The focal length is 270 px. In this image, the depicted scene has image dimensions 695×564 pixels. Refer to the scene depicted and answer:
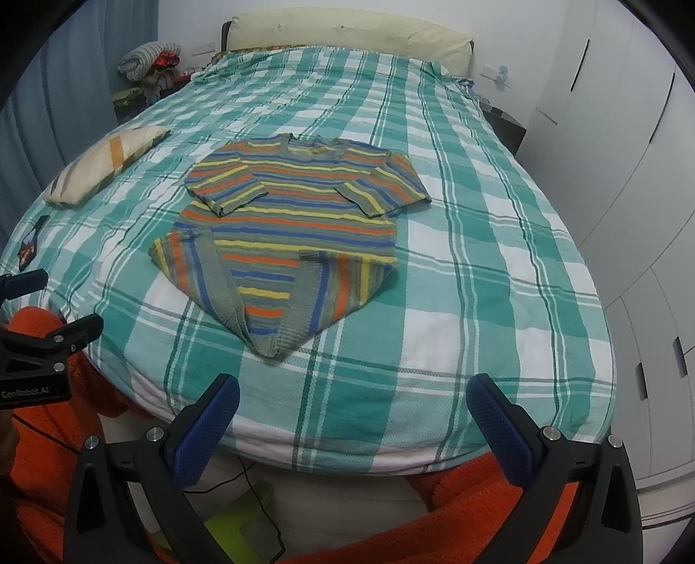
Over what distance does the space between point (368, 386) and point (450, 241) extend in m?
0.278

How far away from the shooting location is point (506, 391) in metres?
0.290

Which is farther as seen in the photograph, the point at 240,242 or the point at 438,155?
the point at 438,155

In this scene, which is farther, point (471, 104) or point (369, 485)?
point (471, 104)

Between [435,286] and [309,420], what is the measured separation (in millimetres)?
238

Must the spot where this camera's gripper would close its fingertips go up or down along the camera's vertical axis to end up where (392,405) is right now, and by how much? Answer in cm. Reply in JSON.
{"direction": "down", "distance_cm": 8.5}

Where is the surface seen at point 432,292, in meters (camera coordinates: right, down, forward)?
(0.109, -0.007, 0.352)

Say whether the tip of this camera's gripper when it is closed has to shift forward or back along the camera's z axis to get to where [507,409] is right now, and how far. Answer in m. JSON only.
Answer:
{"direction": "back", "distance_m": 0.051}

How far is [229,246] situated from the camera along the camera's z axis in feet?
1.158

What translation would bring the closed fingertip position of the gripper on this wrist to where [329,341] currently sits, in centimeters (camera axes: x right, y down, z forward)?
(-2.6, 1.3, 16.9)

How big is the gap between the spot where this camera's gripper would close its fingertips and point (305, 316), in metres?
0.175

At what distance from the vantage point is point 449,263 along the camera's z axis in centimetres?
38.8

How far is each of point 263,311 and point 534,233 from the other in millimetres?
535

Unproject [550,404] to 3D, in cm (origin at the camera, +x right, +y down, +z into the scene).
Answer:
(28.3, 15.1, 28.0)

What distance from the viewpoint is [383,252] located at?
1.219 ft

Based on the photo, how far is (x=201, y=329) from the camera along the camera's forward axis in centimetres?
29.1

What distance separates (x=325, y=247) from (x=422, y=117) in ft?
2.712

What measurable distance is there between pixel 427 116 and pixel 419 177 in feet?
1.888

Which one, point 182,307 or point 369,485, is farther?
point 369,485

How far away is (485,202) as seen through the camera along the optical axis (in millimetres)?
499

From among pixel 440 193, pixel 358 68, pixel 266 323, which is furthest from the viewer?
pixel 358 68

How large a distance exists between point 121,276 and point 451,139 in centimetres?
91.2

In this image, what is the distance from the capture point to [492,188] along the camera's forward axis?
1.752 ft

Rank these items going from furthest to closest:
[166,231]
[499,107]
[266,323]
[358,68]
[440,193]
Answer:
[499,107] → [358,68] → [440,193] → [166,231] → [266,323]

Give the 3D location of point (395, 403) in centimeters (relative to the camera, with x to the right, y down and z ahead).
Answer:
(5.0, 11.9, 28.3)

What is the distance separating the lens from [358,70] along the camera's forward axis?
1071 millimetres

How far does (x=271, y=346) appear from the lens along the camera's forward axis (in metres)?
0.273
